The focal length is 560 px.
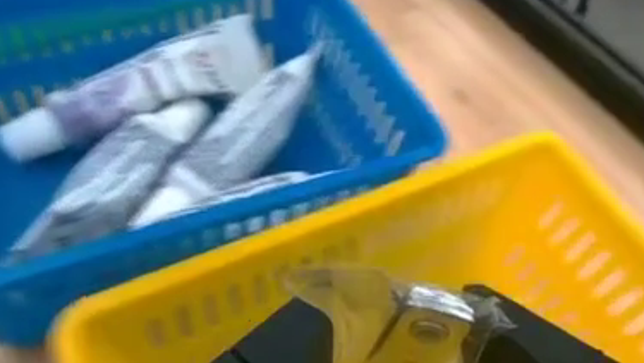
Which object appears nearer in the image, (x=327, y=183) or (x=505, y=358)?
(x=505, y=358)

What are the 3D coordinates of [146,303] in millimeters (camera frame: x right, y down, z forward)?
(-41, 29, 132)

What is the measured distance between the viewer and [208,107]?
0.22 metres

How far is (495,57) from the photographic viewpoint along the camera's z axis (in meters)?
0.29

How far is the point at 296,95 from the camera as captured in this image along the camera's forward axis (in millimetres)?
217

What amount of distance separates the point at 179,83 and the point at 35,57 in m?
0.05

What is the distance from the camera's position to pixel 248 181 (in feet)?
0.67

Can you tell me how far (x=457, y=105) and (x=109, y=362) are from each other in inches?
7.63

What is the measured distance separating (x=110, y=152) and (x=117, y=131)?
0.034 ft

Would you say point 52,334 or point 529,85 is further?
point 529,85

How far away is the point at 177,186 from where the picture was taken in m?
0.19

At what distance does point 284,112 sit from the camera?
214 mm

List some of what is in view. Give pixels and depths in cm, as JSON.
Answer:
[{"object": "yellow bin", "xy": [636, 267], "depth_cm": 15.6}, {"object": "white tubes", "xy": [155, 128], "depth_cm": 20.2}, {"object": "blue bin", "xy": [378, 100], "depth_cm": 19.7}]

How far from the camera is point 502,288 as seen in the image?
7.72 inches

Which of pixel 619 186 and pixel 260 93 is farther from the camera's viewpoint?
pixel 619 186

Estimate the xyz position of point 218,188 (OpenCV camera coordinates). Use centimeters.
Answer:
(-3.5, 0.3, 19.3)

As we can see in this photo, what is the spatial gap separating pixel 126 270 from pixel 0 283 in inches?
1.12

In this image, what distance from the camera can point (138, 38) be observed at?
0.21 meters
